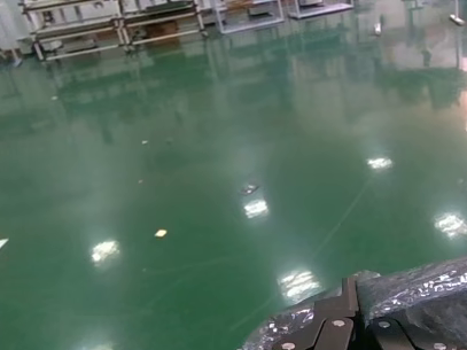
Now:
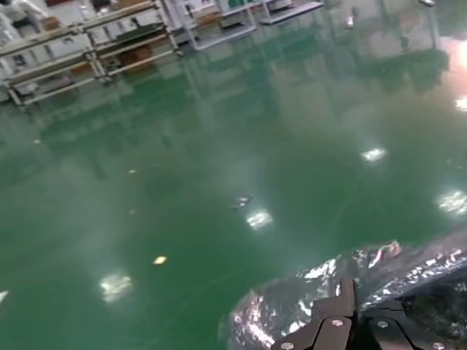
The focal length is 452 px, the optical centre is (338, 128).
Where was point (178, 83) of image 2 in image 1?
[199, 62]
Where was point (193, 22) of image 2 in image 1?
[222, 5]
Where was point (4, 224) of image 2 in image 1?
[10, 173]
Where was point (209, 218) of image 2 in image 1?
[212, 200]
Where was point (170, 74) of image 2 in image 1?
[192, 52]
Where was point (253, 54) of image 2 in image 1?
[276, 46]
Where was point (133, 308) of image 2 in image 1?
[126, 276]
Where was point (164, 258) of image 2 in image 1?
[164, 232]
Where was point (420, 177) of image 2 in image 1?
[428, 192]
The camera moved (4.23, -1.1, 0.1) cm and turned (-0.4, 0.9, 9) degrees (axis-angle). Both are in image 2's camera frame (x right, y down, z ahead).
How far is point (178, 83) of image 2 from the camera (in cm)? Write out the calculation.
Match in image 1: (199, 62)
Lens distortion: small
Corrected for the turn = (199, 62) rotated by (0.4, -0.9, -9) degrees = (182, 82)
Shift in x = 182 - 178 = 4 px, too small to triangulate
Depth by eye ~ 477.8 cm
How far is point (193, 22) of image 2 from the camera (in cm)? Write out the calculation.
Match in image 1: (222, 5)
Lens distortion: small
Corrected for the turn = (222, 5) rotated by (0.4, -0.9, -9) degrees = (196, 21)
Shift in x = 196 - 193 = 3 px, too small to triangulate
Depth by eye ~ 657.2 cm
